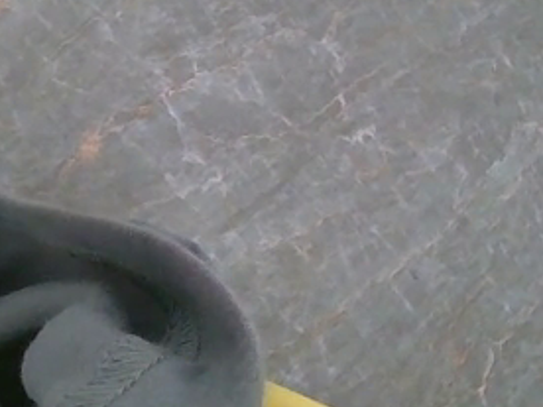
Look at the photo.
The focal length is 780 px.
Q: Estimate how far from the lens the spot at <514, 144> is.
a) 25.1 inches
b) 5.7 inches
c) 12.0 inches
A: a) 25.1 inches
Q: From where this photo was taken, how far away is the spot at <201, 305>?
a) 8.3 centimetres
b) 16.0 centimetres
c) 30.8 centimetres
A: a) 8.3 centimetres
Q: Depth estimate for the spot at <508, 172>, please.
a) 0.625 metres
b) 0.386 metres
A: a) 0.625 metres
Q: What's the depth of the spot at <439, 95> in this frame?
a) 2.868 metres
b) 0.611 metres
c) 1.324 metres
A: b) 0.611 metres
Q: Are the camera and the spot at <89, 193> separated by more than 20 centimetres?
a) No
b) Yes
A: b) Yes
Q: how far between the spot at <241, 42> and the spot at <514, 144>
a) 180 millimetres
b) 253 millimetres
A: b) 253 millimetres
